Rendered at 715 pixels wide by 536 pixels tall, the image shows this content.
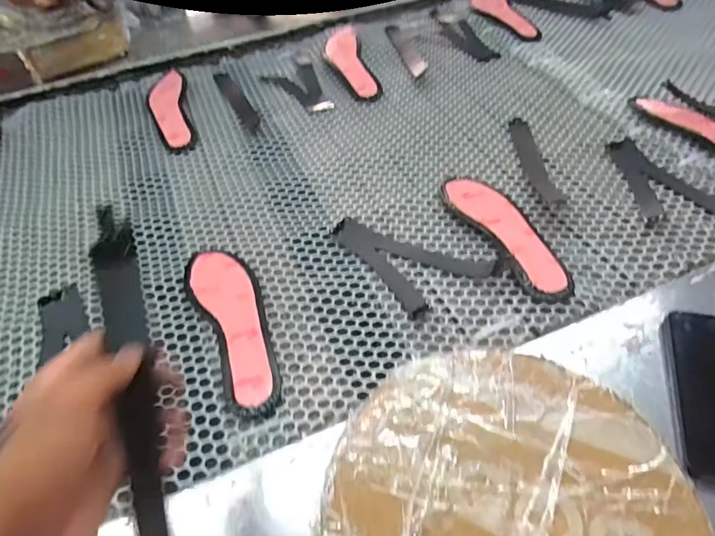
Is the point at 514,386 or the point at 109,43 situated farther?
the point at 109,43

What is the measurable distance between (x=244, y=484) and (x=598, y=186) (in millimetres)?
562

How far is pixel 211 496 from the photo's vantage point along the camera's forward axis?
0.385m

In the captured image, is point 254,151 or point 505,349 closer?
point 505,349

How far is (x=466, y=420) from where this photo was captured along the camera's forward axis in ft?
1.098

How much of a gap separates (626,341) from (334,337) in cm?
28.6

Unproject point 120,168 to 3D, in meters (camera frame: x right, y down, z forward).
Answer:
(-0.374, -0.157, 0.756)

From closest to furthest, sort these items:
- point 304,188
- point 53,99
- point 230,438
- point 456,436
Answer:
1. point 456,436
2. point 230,438
3. point 304,188
4. point 53,99

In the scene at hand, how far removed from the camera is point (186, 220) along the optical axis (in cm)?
66.5

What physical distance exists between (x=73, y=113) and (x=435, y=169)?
2.162 feet

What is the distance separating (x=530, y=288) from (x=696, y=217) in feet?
0.795

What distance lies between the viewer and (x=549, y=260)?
1.755 feet

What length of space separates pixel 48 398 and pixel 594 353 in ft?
1.431

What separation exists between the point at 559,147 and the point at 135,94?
2.466ft

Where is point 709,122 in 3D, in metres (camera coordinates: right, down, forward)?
(0.502, -0.208, 0.691)

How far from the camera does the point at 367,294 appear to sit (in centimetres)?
55.1

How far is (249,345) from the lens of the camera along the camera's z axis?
50.2 centimetres

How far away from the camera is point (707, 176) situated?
2.063 ft

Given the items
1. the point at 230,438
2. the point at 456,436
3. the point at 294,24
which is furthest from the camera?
the point at 294,24

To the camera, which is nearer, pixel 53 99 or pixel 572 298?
pixel 572 298

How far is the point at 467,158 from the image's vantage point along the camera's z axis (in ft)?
2.338

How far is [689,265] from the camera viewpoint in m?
0.527

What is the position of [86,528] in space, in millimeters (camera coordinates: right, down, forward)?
(-133, 128, 231)
